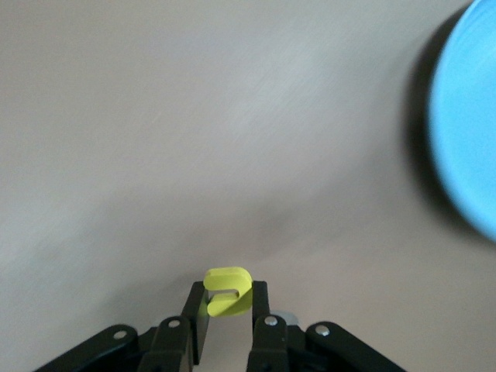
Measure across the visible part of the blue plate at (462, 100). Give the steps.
Actual size ≈ 12.7 cm
Edge pixels: (461, 15), (461, 214)
Size in pixels = 214 − 15 = 199 px
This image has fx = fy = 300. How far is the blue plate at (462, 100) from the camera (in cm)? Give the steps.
Distance from the camera = focal length × actual size / size in pixels = 300 × 12.7 / 199 = 19.1 cm
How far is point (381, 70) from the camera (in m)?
0.210
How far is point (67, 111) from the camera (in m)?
0.195
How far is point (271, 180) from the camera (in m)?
0.210
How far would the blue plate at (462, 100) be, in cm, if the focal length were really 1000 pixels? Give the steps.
Distance from the camera = focal length × actual size / size in pixels = 1000 × 12.7 / 199 = 63.8 cm
